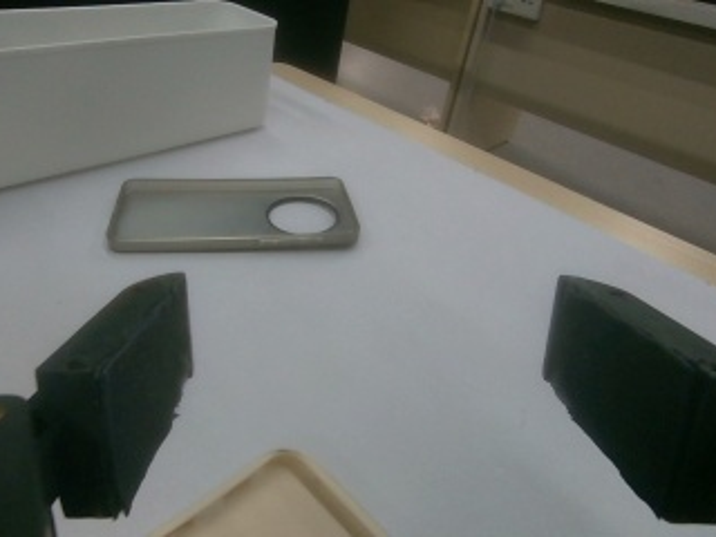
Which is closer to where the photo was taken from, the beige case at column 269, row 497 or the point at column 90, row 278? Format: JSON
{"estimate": "beige case at column 269, row 497"}
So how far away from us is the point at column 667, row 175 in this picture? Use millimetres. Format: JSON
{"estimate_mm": 2234}
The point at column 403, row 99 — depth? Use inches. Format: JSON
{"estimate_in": 101.4}
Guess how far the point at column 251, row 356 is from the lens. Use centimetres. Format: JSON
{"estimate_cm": 24.7}
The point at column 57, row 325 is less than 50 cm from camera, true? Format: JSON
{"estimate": true}
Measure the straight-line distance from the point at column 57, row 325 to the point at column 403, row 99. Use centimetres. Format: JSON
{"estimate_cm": 253.8}
